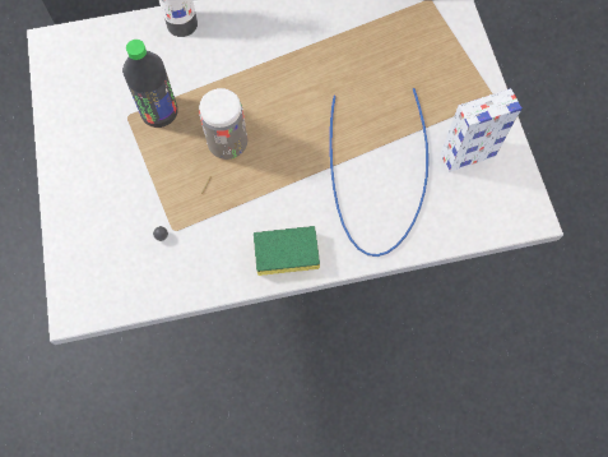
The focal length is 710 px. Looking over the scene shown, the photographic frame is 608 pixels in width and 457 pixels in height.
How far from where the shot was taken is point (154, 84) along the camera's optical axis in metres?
1.149

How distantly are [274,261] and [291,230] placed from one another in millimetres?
59

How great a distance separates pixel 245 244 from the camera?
3.916ft

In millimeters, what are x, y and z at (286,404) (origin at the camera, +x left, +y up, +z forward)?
(45, -441, 1813)

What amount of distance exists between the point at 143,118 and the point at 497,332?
1110mm

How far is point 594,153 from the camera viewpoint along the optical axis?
6.762 feet

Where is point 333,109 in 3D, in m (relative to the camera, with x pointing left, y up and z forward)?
(-0.053, 0.215, 1.278)

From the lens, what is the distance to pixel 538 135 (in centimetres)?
208.2

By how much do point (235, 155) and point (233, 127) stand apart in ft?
0.308

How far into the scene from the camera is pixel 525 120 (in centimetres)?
210.0

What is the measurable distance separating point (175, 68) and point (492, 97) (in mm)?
585

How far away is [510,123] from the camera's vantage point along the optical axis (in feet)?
3.714

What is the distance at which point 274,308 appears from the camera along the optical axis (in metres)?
1.901

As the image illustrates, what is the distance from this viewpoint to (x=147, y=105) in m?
1.197

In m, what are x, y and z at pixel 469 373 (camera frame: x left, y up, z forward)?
(-0.423, -0.369, 1.840)

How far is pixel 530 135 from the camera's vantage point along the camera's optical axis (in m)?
2.082
